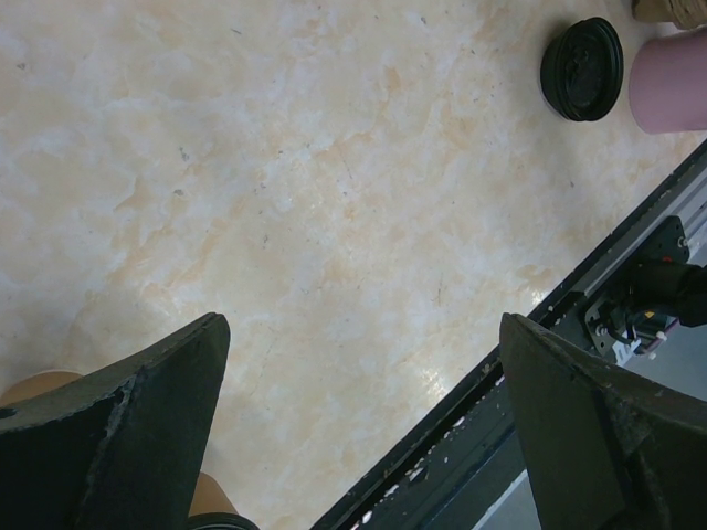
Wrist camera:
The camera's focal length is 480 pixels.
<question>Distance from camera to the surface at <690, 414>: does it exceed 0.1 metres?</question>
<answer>no</answer>
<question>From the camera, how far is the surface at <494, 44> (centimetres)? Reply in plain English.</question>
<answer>Measured from the camera, the surface at <494, 44> is 42.7 centimetres away.</answer>
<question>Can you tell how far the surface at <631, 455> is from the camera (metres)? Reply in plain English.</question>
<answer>In camera coordinates, the surface at <631, 455> has a depth of 0.076 metres.</answer>
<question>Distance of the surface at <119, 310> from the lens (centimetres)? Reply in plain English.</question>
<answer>The estimated depth of the surface at <119, 310> from the camera is 31.8 centimetres.</answer>
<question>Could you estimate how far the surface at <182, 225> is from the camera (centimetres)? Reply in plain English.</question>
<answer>The distance from the camera to the surface at <182, 225> is 32.9 centimetres.</answer>
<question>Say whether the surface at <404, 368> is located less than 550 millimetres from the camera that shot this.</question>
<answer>yes</answer>
